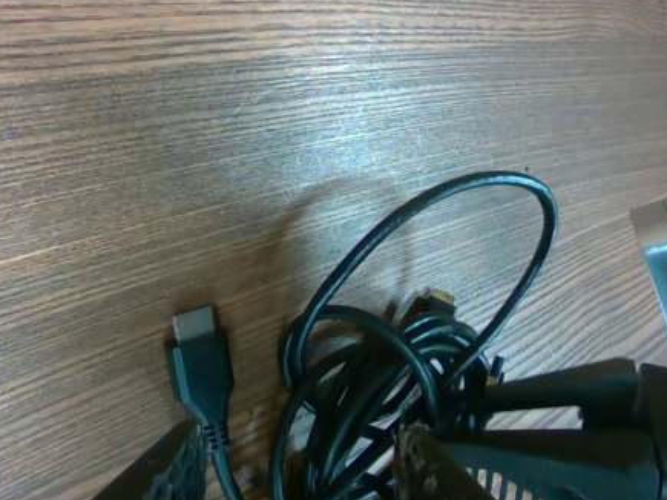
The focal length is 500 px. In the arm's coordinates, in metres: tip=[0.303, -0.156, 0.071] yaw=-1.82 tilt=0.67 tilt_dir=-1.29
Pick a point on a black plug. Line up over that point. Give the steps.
Black plug: pixel (200, 359)
Spot straight below the gripper: (158, 341)
Gap right in the picture: about 0.012 m
Gap up in the picture: about -0.006 m
Picture right, in the arm's axes = (cos(yaw), sin(yaw)) = (cos(-1.82), sin(-1.82)) = (-0.247, -0.969)
Picture up, in the arm's axes = (-sin(yaw), cos(yaw)) = (0.969, -0.247)
Move = gap right * picture right + gap up * picture up = 0.012 * (-0.247, -0.969) + (-0.006) * (0.969, -0.247) = (-0.009, -0.010) m
Target = tip + move = (0.303, -0.156) + (-0.009, -0.010) = (0.294, -0.166) m
Distance to move = sqrt((-0.009)^2 + (-0.010)^2) = 0.013 m
Already lined up (within 0.02 m)? 0.013 < 0.02, so yes
